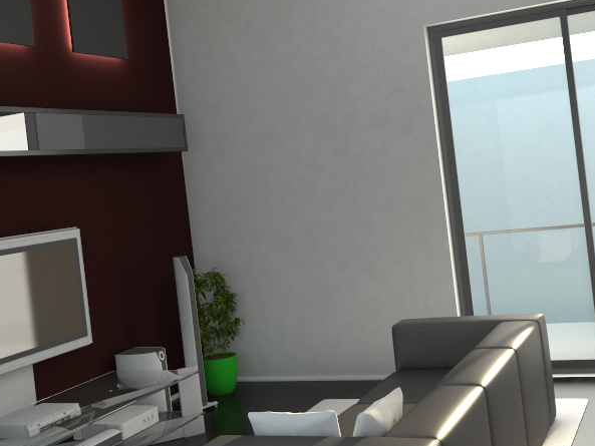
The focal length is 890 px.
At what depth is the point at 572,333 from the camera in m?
6.62

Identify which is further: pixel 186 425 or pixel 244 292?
pixel 244 292

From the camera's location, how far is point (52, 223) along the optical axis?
19.9 ft

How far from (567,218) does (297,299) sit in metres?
2.23

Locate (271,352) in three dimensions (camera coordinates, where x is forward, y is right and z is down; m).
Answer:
(7.50, -0.22, 1.08)

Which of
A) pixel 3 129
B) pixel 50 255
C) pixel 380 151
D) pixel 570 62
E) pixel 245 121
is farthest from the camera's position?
pixel 245 121

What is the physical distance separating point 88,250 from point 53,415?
1685mm

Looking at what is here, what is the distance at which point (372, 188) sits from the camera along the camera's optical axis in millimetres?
7017

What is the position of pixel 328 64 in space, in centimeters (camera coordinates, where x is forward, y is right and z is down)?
(707, 25, -127)

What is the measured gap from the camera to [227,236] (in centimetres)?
757

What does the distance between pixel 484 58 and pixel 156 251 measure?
298 centimetres

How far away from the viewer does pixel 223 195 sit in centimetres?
756

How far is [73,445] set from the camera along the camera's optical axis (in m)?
5.64

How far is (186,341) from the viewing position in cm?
676

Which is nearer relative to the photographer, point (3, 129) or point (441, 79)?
point (3, 129)

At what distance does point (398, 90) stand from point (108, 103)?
224cm

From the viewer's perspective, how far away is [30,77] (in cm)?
596

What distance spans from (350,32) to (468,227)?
1.77 meters

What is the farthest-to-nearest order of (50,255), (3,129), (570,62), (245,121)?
(245,121) > (570,62) > (50,255) > (3,129)

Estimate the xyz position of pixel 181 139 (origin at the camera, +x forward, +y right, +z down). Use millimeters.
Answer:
(7106, -936, -670)

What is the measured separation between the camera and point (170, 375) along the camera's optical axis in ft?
19.8

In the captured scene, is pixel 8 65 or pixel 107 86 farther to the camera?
pixel 107 86

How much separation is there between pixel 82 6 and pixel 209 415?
315 centimetres
